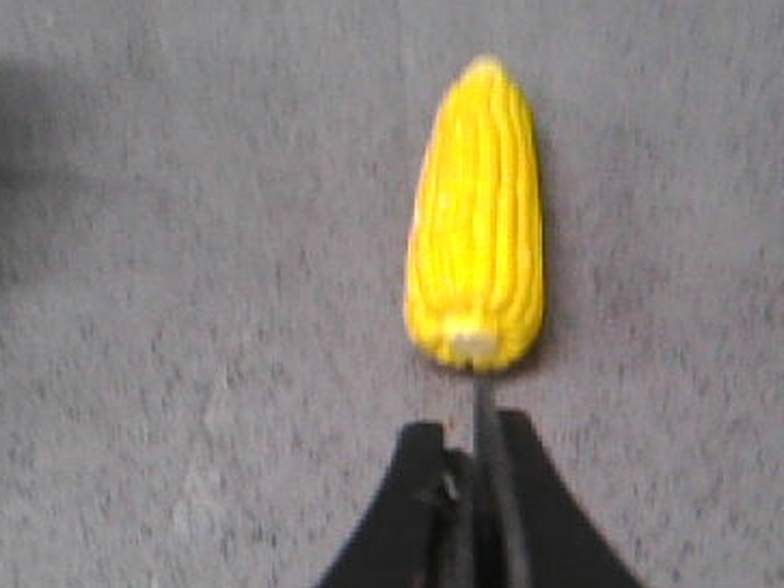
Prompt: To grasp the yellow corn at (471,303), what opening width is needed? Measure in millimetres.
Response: I'd estimate 49 millimeters.

